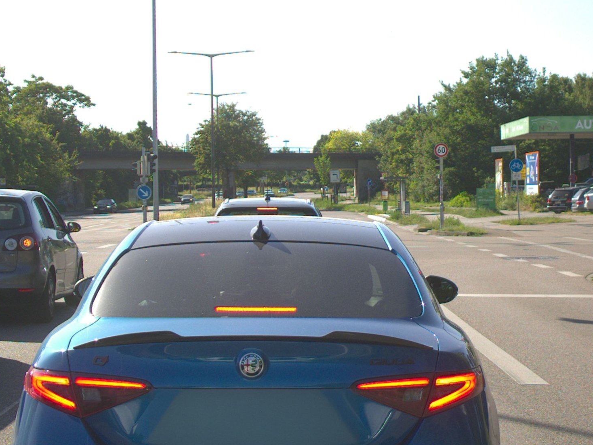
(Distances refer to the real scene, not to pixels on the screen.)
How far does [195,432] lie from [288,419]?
1.04 feet

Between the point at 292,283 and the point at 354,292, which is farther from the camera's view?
the point at 354,292

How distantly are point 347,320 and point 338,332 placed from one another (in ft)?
0.56

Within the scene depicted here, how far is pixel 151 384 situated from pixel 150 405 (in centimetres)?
8

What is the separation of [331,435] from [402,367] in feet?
1.08

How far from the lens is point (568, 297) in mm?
20839

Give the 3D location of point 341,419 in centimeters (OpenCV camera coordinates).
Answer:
(15, 64, 456)

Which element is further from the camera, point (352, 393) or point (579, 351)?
point (579, 351)

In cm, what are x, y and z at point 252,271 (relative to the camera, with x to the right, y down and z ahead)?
(-16, 18, 509)

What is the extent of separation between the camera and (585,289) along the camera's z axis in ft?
73.5

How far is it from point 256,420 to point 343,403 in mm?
292

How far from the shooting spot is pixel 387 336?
491 cm

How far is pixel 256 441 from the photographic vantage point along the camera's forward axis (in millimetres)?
4600

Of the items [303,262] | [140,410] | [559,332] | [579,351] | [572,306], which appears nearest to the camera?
[140,410]

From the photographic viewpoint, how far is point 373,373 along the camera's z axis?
4.59m

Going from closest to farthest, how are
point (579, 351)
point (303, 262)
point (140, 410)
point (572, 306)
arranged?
point (140, 410) → point (303, 262) → point (579, 351) → point (572, 306)

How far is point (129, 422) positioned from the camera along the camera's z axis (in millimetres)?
4654

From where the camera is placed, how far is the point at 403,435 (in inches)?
183

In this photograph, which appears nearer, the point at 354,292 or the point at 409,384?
the point at 409,384

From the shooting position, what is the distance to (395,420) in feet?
15.0

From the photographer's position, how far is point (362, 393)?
15.0 ft

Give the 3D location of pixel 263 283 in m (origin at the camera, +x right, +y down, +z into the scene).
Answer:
(-0.11, 0.21, 4.81)

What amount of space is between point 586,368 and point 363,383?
8311 millimetres
